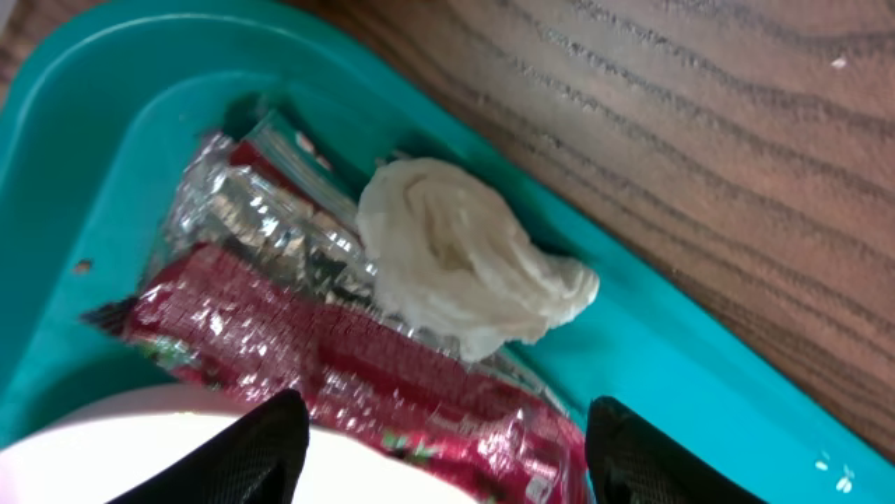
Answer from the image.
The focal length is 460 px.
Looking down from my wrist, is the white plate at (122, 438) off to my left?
yes
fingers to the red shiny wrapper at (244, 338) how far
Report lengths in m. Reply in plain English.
Measured from the fingertips, the red shiny wrapper at (244, 338) is 0.045 meters away.
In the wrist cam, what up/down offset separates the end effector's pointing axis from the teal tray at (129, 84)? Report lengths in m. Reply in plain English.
Viewed through the wrist-mounted camera, the teal tray at (129, 84) is displaced vertically from the gripper's boresight by 0.063 meters up.
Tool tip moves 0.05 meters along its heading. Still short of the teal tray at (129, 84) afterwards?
no
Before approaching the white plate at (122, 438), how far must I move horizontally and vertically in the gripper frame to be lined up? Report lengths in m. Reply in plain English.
To line the gripper up with the white plate at (122, 438) in its own frame, it should move 0.089 meters left and 0.028 meters down.
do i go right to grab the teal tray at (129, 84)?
no
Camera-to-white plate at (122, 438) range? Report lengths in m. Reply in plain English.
The estimated depth of the white plate at (122, 438) from the camera is 0.123 meters.
